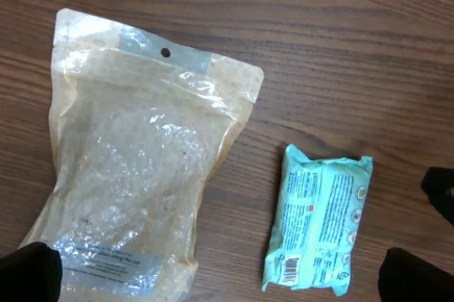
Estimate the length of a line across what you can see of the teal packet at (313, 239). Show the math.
Real span ≈ 11.5 cm
Opposite edges: (305, 288), (328, 160)
Span in the image = √((328 − 305)² + (288 − 160)²) = 130 px
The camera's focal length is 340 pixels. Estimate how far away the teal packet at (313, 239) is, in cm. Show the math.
Distance from the camera = focal length × real span ÷ span in the image = 340 × 11.5 ÷ 130 = 30.1 cm
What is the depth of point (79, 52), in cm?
24.7
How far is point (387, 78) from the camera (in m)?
0.305
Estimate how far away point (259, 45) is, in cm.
28.7
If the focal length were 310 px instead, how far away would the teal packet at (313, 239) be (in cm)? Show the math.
Distance from the camera = focal length × real span ÷ span in the image = 310 × 11.5 ÷ 130 = 27.4 cm
